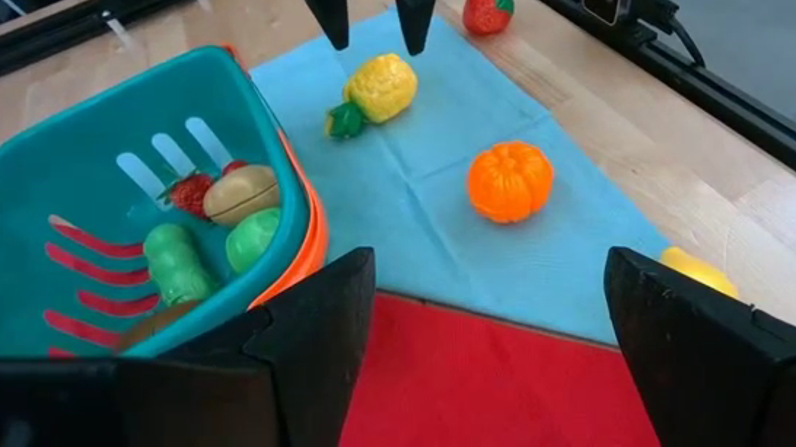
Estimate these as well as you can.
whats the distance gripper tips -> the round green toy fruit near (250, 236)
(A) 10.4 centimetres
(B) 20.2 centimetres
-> B
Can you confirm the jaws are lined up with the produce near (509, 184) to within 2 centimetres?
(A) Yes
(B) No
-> B
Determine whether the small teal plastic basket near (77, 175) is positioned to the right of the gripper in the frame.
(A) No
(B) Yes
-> A
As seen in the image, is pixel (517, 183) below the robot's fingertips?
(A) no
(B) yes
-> A
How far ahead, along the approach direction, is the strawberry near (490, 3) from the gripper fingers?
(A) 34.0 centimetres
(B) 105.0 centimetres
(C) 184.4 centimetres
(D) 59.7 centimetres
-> A
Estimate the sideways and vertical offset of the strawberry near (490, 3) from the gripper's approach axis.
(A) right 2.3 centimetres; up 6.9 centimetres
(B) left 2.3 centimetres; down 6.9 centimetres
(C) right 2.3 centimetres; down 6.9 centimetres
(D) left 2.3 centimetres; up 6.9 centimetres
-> A
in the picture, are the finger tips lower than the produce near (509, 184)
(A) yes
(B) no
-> A
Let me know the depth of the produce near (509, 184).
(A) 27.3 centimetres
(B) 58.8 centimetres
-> A
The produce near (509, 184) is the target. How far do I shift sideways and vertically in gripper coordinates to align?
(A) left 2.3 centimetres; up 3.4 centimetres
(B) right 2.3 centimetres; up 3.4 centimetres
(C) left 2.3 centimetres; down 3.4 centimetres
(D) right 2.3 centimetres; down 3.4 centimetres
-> D
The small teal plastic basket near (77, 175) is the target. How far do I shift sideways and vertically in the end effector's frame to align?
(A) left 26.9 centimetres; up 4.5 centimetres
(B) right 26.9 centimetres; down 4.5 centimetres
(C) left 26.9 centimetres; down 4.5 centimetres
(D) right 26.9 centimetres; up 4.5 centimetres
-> C
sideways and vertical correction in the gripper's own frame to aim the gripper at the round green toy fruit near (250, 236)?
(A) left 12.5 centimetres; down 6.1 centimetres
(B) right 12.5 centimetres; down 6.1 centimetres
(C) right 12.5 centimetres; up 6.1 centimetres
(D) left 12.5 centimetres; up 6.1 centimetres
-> A
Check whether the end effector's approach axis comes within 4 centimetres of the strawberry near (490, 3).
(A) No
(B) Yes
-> A
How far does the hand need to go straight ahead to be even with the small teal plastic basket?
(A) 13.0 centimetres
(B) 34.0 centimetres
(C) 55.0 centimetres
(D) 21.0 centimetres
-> D
